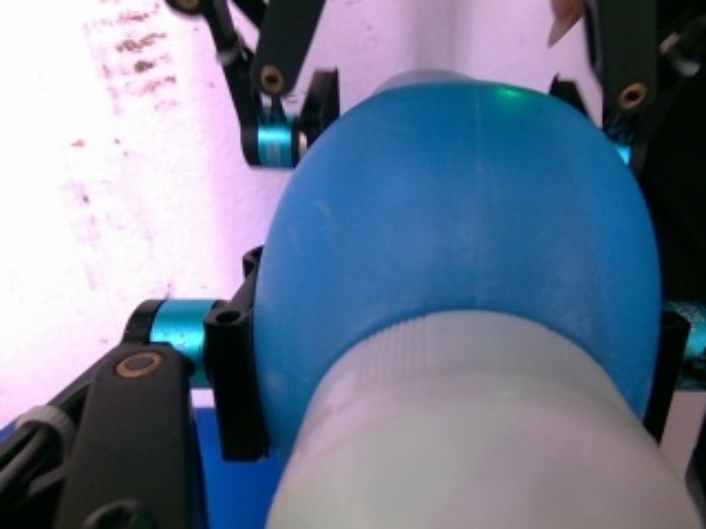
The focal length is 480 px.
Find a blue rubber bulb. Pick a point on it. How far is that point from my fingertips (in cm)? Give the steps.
Where the fingertips would meet: pixel (422, 296), depth ~ 11.4 cm
Blue rubber bulb: pixel (462, 206), depth ~ 7.8 cm
Forward = object depth - fingertip depth = 7.8 - 11.4 = -3.6 cm
Right of the fingertips ~ 0.4 cm
Down from the fingertips ~ -1.7 cm
Straight-line distance = sqrt(forward**2 + right**2 + down**2) = sqrt((-3.6)**2 + 0.4**2 + (-1.7)**2) = 4.0 cm
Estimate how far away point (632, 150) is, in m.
0.129
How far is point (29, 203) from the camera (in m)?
0.284
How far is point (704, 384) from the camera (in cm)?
9.0
